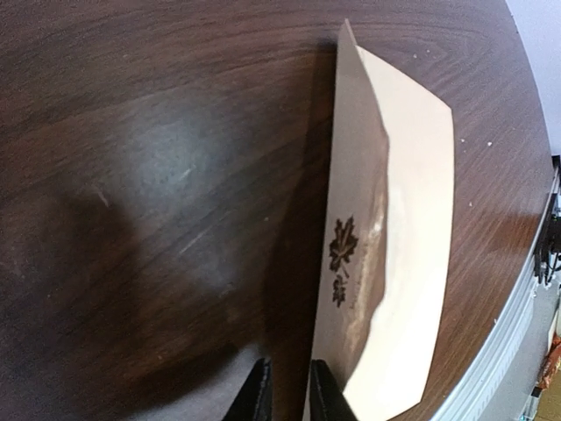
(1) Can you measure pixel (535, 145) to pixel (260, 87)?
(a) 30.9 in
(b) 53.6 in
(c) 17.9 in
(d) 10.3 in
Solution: (c) 17.9 in
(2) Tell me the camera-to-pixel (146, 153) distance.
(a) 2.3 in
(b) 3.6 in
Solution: (b) 3.6 in
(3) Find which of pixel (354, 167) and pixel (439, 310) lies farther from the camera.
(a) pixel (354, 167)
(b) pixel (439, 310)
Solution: (b) pixel (439, 310)
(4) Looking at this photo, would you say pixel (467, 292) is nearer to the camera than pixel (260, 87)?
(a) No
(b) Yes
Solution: (a) No
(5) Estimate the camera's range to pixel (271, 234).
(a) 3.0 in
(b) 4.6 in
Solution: (b) 4.6 in
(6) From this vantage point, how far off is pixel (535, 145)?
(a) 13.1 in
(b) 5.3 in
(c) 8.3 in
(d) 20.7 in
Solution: (a) 13.1 in
